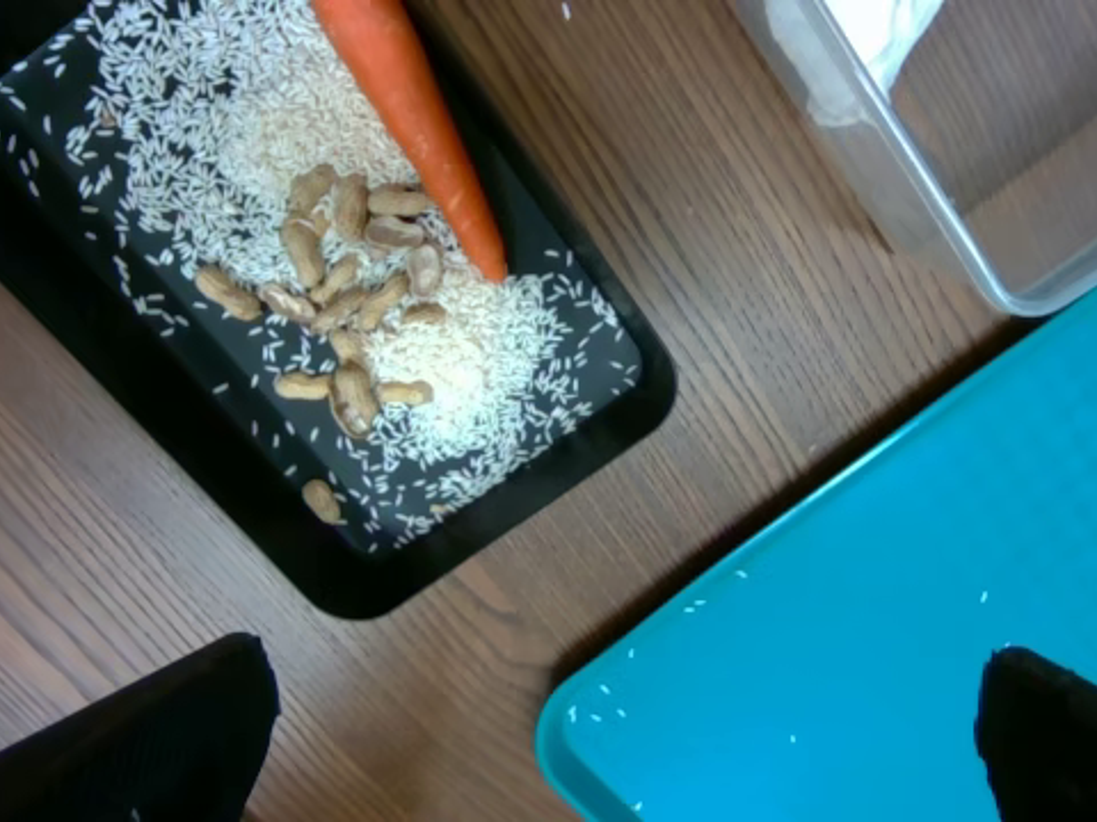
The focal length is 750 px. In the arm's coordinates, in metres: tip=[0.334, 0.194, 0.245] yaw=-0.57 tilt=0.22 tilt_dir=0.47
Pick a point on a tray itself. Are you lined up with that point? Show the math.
Tray itself: at (1095, 517)
Where the gripper would land: (563, 343)
Offset right in the picture ≈ 0.277 m
Offset up in the picture ≈ -0.095 m
Picture right, in the arm's axes = (cos(yaw), sin(yaw)) = (cos(-0.57), sin(-0.57)) = (0.842, -0.540)
Picture up, in the arm's axes = (-sin(yaw), cos(yaw)) = (0.540, 0.842)
Move = offset right · picture right + offset up · picture up = 0.277 · (0.842, -0.540) + (-0.095) · (0.540, 0.842) = (0.182, -0.230) m
Goal = tip + move = (0.334, 0.194) + (0.182, -0.230) = (0.516, -0.036) m
Distance to move = √(0.182² + (-0.230)²) = 0.293 m
Lined up (within 0.02 m)? 0.293 ≥ 0.02, so no
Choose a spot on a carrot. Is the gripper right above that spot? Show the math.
Carrot: at (355, 37)
Where the gripper would land: (563, 343)
Offset right in the picture ≈ -0.075 m
Offset up in the picture ≈ 0.119 m
Picture right, in the arm's axes = (cos(yaw), sin(yaw)) = (cos(-0.57), sin(-0.57)) = (0.842, -0.540)
Picture up, in the arm's axes = (-sin(yaw), cos(yaw)) = (0.540, 0.842)
Move = offset right · picture right + offset up · picture up = -0.075 · (0.842, -0.540) + 0.119 · (0.540, 0.842) = (0.001, 0.141) m
Goal = tip + move = (0.334, 0.194) + (0.001, 0.141) = (0.335, 0.335) m
Distance to move = √(0.001² + 0.141²) = 0.141 m
Lined up (within 0.02 m)? 0.141 ≥ 0.02, so no
